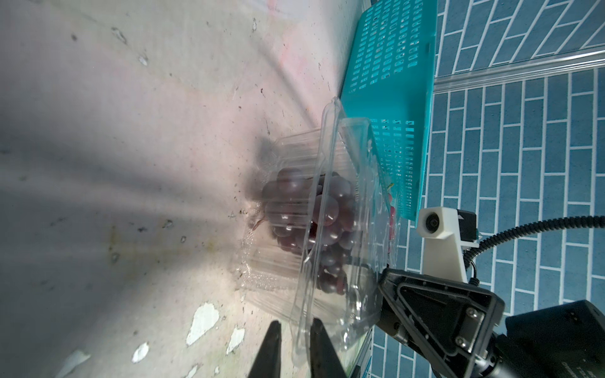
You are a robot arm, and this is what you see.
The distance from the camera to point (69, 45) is 67 mm.
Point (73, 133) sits 70 mm from the camera.
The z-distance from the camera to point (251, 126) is 141 mm.
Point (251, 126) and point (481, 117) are 747 mm apart.
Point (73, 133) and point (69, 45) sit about 26 mm from each other.
